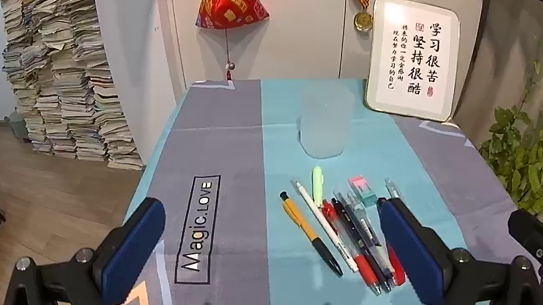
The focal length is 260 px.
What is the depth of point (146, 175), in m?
0.351
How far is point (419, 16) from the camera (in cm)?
43.3
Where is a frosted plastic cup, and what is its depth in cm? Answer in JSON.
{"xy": [327, 101], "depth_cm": 36.7}
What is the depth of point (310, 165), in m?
0.374
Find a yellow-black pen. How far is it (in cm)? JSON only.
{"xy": [289, 207], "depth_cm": 30.6}
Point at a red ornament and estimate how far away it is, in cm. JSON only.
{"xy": [228, 4], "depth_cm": 55.7}
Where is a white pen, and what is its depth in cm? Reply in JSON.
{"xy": [327, 226], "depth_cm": 28.1}
